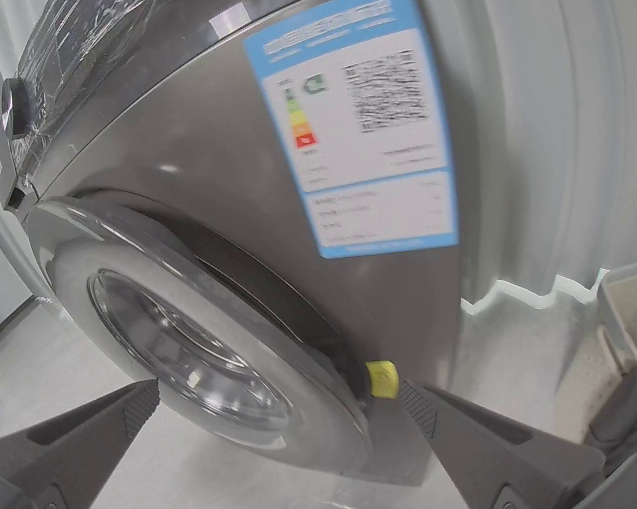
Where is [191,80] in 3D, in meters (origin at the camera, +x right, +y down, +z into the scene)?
(-0.054, -0.079, 0.095)

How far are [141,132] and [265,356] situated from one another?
0.142 meters

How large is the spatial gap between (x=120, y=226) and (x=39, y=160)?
6.60 inches

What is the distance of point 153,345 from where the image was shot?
1.240 feet

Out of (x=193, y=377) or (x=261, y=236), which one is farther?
(x=193, y=377)

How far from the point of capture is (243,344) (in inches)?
5.25

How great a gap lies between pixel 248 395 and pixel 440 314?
351mm

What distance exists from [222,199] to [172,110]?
53 mm

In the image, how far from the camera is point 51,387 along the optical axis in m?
0.850

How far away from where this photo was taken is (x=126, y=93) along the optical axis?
10.1 cm

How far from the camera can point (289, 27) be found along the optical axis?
78mm

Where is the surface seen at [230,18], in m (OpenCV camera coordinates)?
(-0.031, -0.094, 0.077)

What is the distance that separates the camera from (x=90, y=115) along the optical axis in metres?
0.112

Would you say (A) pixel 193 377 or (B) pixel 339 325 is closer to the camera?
(B) pixel 339 325

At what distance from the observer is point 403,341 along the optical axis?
16.1cm

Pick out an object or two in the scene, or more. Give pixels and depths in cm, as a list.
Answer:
- blue-edged label (360,118): 9.4 cm
- washing machine (224,157): 11.6 cm

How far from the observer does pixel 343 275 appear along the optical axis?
0.465 feet

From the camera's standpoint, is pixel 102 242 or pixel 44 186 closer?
pixel 102 242
